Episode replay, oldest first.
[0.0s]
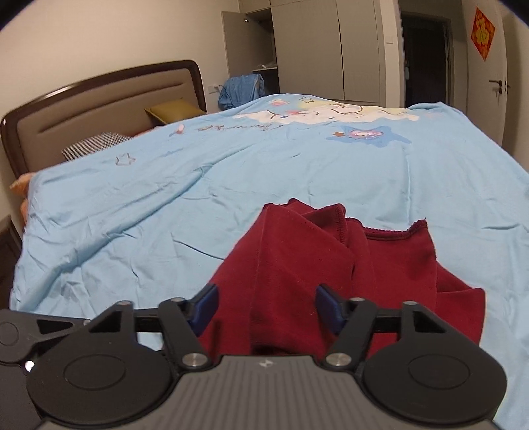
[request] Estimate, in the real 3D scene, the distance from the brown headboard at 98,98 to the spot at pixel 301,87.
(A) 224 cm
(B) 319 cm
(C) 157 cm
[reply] (A) 224 cm
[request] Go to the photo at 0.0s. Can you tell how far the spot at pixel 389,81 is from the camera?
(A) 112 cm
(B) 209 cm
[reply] (B) 209 cm
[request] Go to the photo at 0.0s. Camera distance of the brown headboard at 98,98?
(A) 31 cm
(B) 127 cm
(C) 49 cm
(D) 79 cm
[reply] (B) 127 cm
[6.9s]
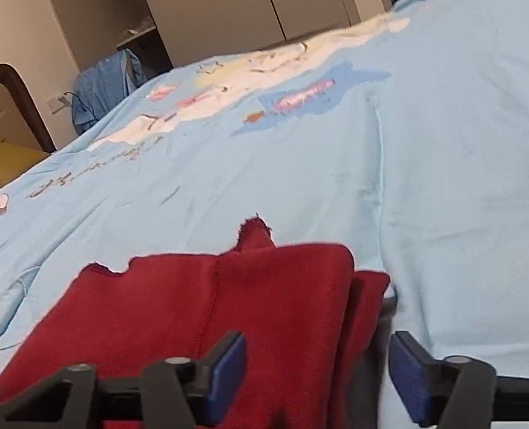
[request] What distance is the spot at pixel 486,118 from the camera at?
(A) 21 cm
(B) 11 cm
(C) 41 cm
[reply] (C) 41 cm
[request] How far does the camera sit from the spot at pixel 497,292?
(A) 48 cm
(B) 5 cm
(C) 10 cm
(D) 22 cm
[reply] (D) 22 cm
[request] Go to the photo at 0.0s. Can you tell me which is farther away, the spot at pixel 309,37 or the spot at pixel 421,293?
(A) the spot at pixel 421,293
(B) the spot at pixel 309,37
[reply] (B) the spot at pixel 309,37
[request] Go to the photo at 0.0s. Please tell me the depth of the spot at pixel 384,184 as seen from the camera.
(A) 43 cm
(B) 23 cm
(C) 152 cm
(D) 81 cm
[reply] (A) 43 cm
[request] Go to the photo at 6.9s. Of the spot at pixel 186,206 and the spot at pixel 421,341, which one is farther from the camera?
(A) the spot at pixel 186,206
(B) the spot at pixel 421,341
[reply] (A) the spot at pixel 186,206
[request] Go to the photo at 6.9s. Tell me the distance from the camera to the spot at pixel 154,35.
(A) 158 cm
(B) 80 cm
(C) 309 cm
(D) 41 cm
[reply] (C) 309 cm
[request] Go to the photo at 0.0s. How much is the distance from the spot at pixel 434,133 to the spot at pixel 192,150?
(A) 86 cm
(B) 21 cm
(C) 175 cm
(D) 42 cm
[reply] (A) 86 cm
